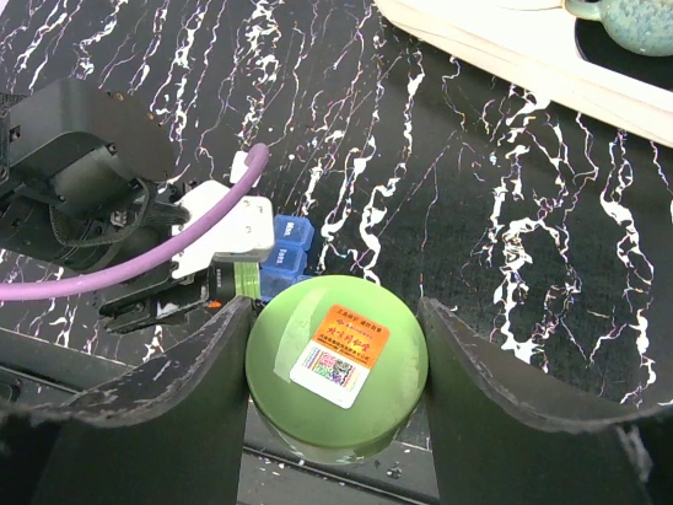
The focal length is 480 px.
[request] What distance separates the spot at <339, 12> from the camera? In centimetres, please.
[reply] 57.7 centimetres
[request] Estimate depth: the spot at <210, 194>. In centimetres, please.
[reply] 32.2 centimetres
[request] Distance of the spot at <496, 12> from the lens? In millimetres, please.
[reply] 509 millimetres
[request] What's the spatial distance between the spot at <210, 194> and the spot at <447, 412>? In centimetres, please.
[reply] 25.0 centimetres
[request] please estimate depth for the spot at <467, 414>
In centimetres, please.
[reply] 9.3 centimetres
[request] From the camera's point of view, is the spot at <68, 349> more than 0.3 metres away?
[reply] yes
